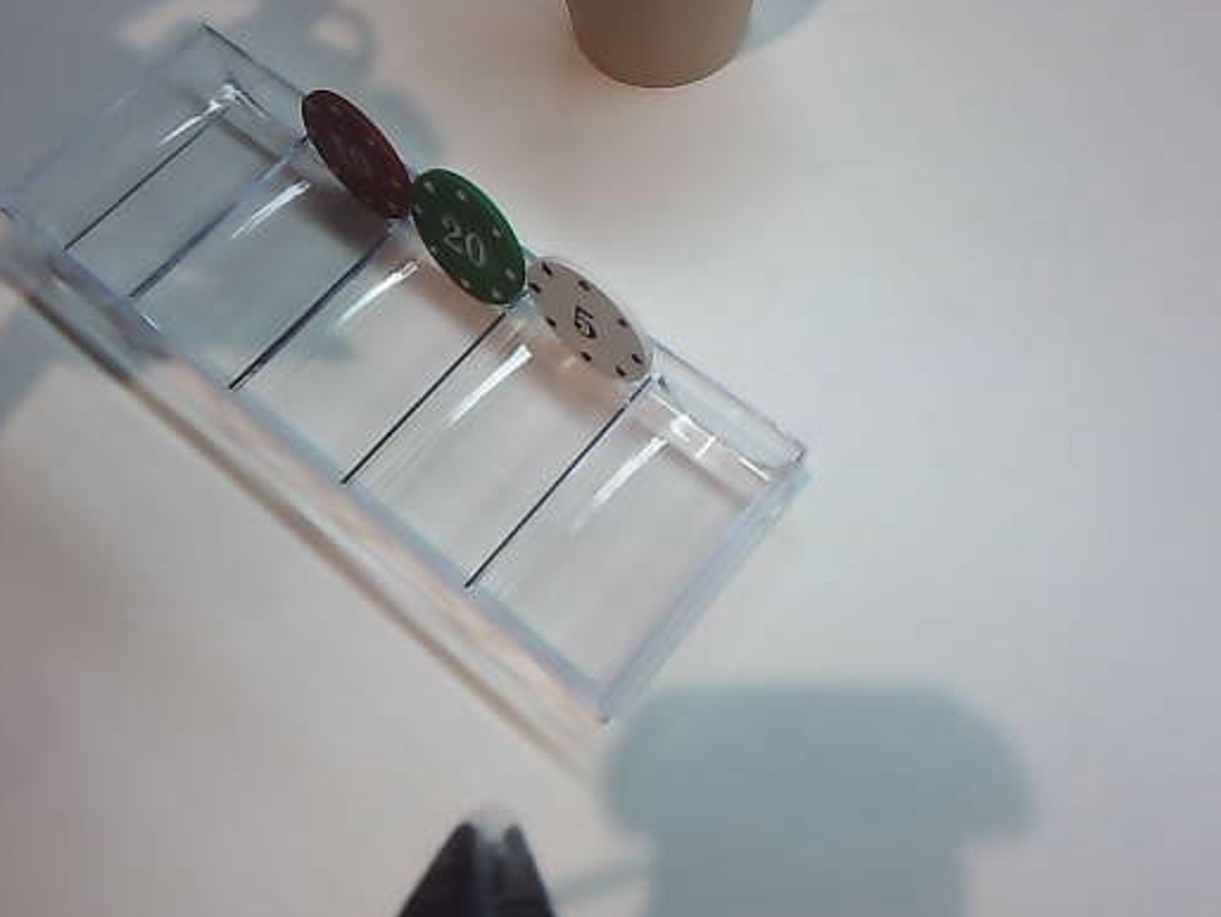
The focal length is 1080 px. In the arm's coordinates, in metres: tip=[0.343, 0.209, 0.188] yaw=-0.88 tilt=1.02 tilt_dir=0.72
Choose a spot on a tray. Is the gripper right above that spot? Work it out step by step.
Tray: at (545, 511)
Spot straight below the gripper: (586, 901)
Gap right in the picture ≈ -0.012 m
Gap up in the picture ≈ 0.086 m
Picture right, in the arm's axes = (cos(yaw), sin(yaw)) = (cos(-0.88), sin(-0.88)) = (0.637, -0.771)
Picture up, in the arm's axes = (-sin(yaw), cos(yaw)) = (0.771, 0.637)
Move = gap right × picture right + gap up × picture up = -0.012 × (0.637, -0.771) + 0.086 × (0.771, 0.637) = (0.059, 0.064) m
New position = tip + move = (0.343, 0.209) + (0.059, 0.064) = (0.402, 0.273) m
Length of the move = √(0.059² + 0.064²) = 0.087 m
Lined up (within 0.02 m)? 0.087 ≥ 0.02, so no
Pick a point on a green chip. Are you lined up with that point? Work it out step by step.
Green chip: at (466, 234)
Spot straight below the gripper: (586, 901)
Gap right in the picture ≈ -0.032 m
Gap up in the picture ≈ 0.150 m
Picture right, in the arm's axes = (cos(yaw), sin(yaw)) = (cos(-0.88), sin(-0.88)) = (0.637, -0.771)
Picture up, in the arm's axes = (-sin(yaw), cos(yaw)) = (0.771, 0.637)
Move = gap right × picture right + gap up × picture up = -0.032 × (0.637, -0.771) + 0.150 × (0.771, 0.637) = (0.095, 0.120) m
New position = tip + move = (0.343, 0.209) + (0.095, 0.120) = (0.438, 0.329) m
Length of the move = √(0.095² + 0.120²) = 0.153 m
Lined up (within 0.02 m)? 0.153 ≥ 0.02, so no
